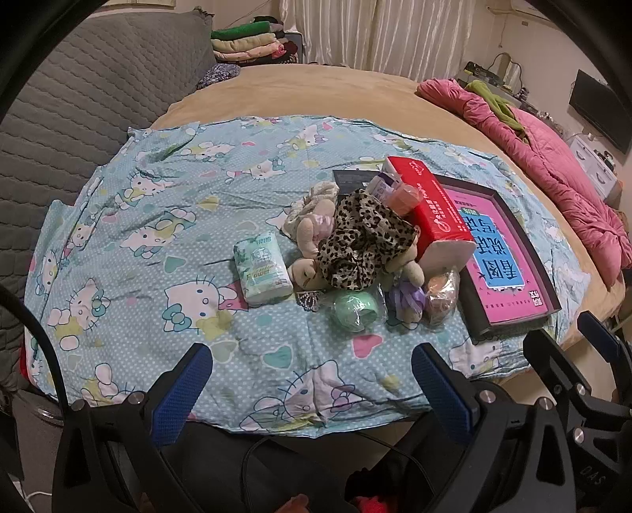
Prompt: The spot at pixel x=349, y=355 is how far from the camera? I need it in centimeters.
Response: Around 23.9 centimeters.

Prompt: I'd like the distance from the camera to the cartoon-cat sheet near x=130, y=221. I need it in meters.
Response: Around 0.319 meters.

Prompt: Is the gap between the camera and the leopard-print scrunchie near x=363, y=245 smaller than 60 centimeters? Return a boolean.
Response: True

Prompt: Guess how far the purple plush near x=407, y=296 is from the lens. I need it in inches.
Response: Around 9.4 inches.

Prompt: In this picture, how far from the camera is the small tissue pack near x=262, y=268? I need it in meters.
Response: Around 0.264 meters.

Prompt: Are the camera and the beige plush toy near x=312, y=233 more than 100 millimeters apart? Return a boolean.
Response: True

